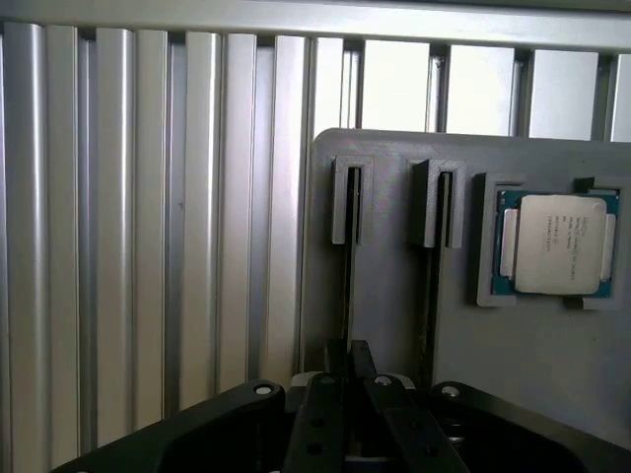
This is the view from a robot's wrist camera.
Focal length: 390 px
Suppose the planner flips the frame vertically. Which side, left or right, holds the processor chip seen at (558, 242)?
Right
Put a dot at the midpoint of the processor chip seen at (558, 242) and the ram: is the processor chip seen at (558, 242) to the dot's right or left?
Right
